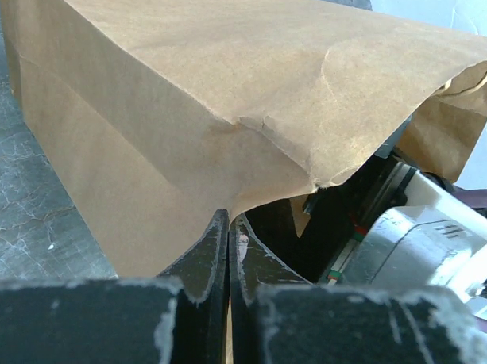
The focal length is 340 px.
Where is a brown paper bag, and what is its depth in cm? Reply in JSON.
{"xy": [212, 94], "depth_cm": 14.0}
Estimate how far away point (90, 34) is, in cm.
18.8
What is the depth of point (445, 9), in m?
0.698
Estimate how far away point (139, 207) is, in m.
0.192
